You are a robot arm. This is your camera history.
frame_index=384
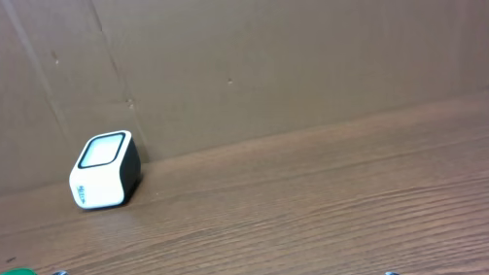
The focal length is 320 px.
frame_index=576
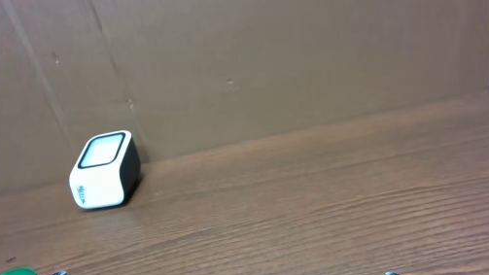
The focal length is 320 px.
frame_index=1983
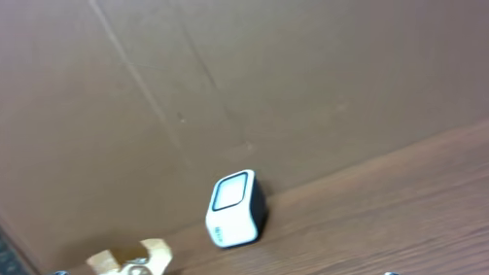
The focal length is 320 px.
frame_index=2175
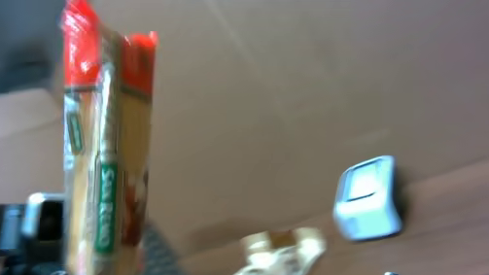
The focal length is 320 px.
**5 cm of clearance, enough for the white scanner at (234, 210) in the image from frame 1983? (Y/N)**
N.

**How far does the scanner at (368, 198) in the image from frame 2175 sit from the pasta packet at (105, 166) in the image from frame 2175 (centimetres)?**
42.2

